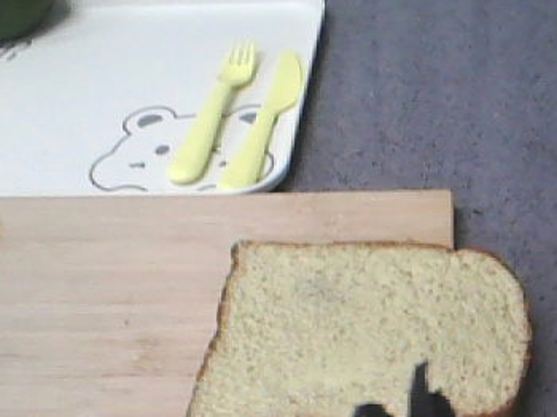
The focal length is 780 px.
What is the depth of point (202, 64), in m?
0.583
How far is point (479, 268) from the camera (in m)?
0.368
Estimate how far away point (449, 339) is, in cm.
33.9
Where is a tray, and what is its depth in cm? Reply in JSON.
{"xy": [81, 109], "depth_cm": 54.8}
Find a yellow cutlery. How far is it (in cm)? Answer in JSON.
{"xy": [244, 169], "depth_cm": 47.9}
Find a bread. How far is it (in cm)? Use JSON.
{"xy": [325, 327], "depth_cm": 35.1}
